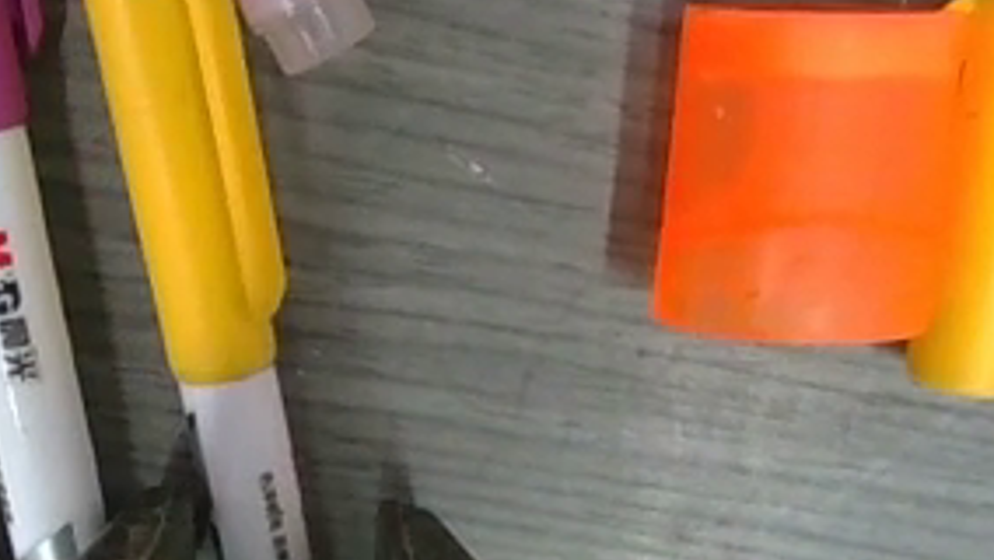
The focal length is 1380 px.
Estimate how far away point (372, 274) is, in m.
0.142
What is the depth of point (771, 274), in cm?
12.9
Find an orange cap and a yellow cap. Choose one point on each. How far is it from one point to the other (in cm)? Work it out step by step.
Orange cap: pixel (813, 120), depth ≈ 12.4 cm
Yellow cap: pixel (162, 15), depth ≈ 12.2 cm
Offset in the image plane ≈ 5.9 cm
Depth offset = 12.4 - 12.2 = 0.2 cm
Total distance = sqrt(offset in the image plane^2 + depth offset^2) = sqrt(5.9^2 + 0.2^2) = 5.9 cm
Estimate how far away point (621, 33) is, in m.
0.134
